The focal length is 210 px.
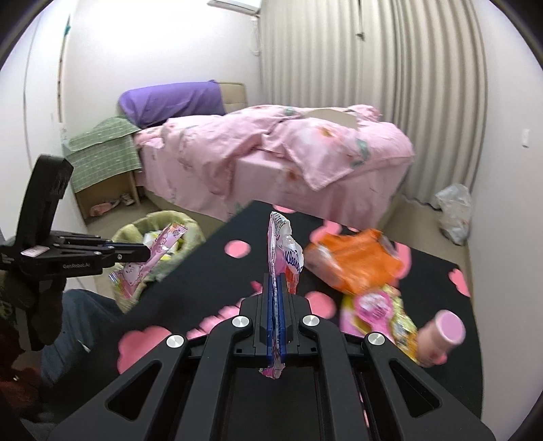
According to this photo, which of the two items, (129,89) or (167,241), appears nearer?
(167,241)

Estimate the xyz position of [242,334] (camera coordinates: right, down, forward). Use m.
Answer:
(-0.011, 0.041, 0.073)

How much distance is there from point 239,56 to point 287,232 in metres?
2.975

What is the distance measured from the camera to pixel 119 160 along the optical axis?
130.3 cm

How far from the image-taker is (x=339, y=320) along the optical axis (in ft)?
0.815

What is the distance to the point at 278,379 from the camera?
18.4 cm

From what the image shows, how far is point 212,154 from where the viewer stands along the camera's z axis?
63.2 cm

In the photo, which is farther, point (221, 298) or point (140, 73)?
point (140, 73)

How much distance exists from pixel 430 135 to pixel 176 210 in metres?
2.245

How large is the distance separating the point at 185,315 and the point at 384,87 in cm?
232.3

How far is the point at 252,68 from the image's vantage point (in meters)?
2.263

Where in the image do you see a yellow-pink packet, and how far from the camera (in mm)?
(373, 305), 221 mm

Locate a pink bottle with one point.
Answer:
[441, 334]

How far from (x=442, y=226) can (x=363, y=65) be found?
1.733 m

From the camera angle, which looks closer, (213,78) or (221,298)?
(221,298)

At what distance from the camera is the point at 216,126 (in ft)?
2.191

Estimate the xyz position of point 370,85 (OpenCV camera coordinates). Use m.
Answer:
(1.008, -1.455, 1.604)

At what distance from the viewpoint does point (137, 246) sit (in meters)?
0.192

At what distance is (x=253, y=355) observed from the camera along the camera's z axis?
6.5cm

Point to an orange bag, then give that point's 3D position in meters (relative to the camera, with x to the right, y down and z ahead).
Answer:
[360,261], at (0.133, 0.051, 0.293)

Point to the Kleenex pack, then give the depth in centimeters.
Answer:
(283, 248), 13.7 centimeters
